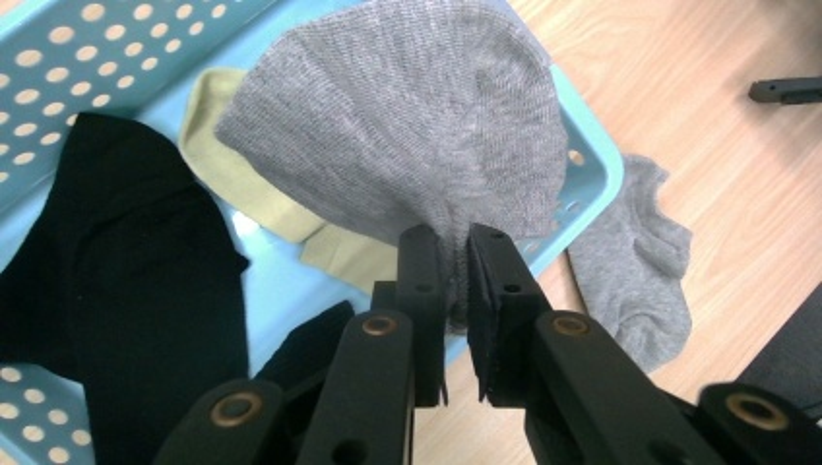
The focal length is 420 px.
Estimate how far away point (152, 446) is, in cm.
22.5
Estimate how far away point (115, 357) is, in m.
0.220
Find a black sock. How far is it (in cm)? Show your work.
Position in the image: (105, 241)
Edge pixels: (39, 362), (211, 200)
Span in pixels = √((211 - 39)² + (362 - 200)²) = 236 px
Real span ≈ 11.5 cm
Distance = focal length · real span / span in pixels = 420 · 11.5 / 236 = 20.5 cm
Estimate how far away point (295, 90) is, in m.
0.095
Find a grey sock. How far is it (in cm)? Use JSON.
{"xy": [408, 126], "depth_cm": 10.5}
